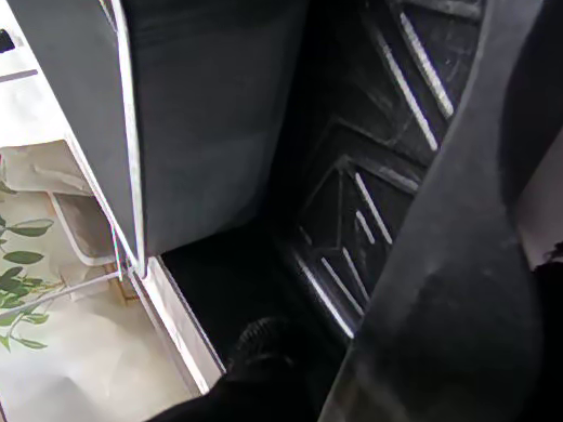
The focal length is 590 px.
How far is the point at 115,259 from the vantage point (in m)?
1.017

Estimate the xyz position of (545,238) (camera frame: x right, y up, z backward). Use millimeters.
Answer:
(67, -7, -150)

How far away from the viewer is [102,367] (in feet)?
2.977

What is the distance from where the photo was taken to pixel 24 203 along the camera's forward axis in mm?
1046

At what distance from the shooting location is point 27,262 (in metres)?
0.979

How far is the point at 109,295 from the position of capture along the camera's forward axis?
975 mm

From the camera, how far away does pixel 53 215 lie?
1044 millimetres

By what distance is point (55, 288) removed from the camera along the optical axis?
3.159 ft

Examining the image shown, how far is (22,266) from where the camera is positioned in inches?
38.34

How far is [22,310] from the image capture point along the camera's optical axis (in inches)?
36.62
